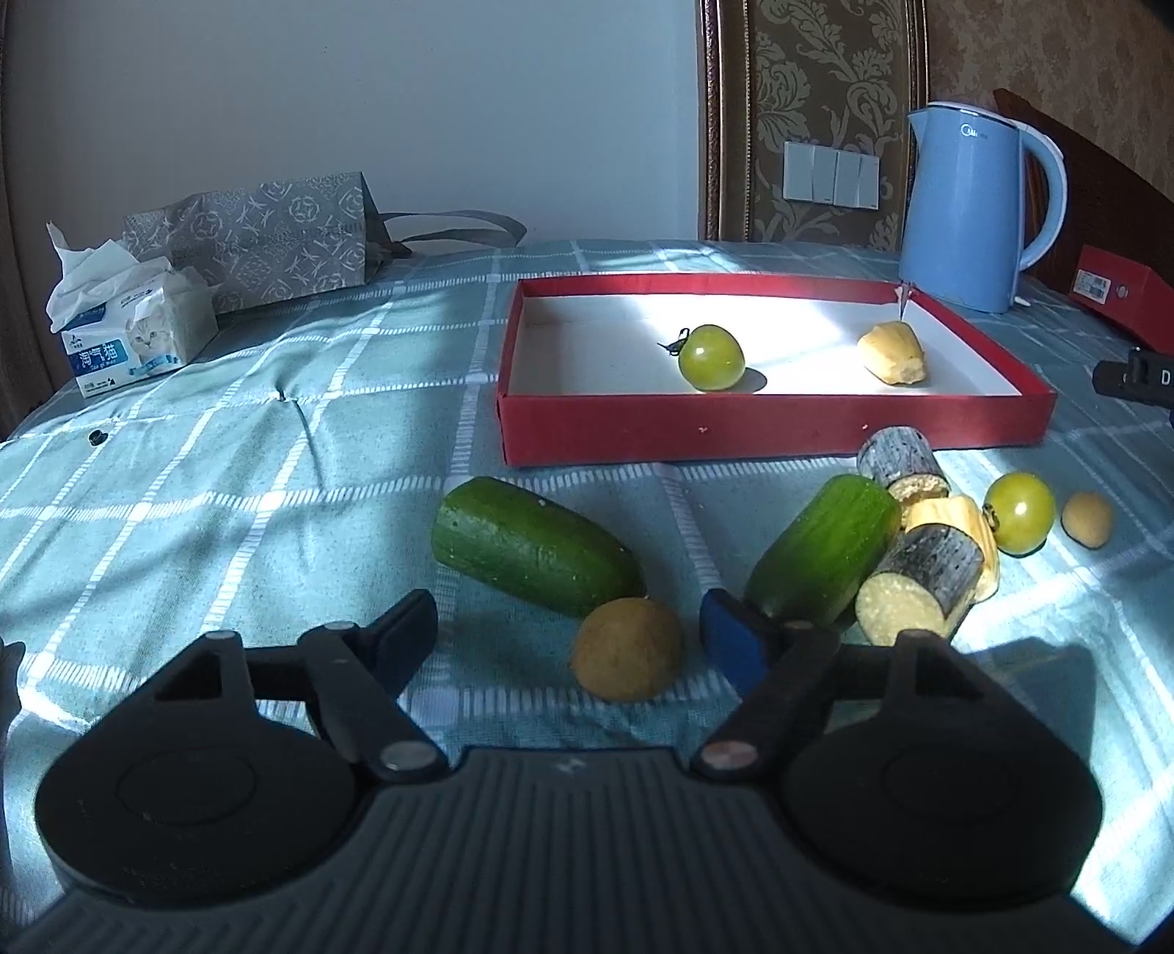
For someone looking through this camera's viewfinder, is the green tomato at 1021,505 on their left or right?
Right
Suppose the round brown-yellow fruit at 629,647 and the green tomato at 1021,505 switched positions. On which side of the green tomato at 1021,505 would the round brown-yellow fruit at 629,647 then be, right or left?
Right
